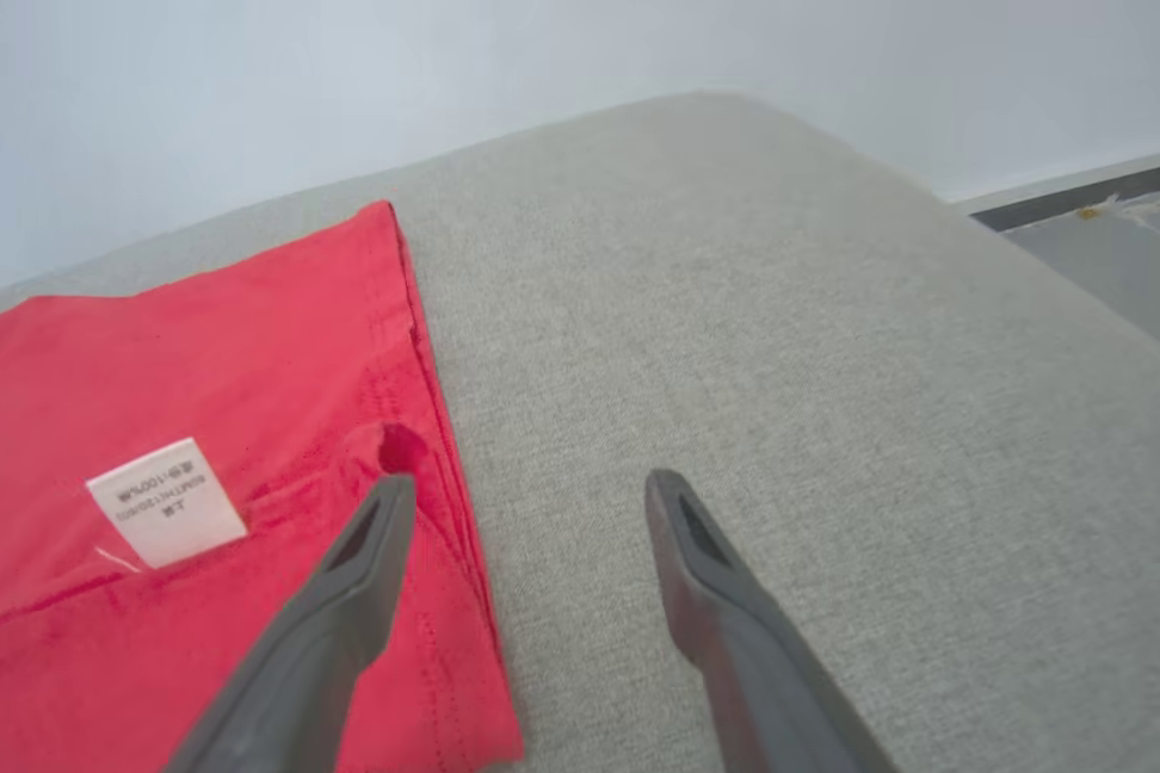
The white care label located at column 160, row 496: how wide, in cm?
2.5 cm
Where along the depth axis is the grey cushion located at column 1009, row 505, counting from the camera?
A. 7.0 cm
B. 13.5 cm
B
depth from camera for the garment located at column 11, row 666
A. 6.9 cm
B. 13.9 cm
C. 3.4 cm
B
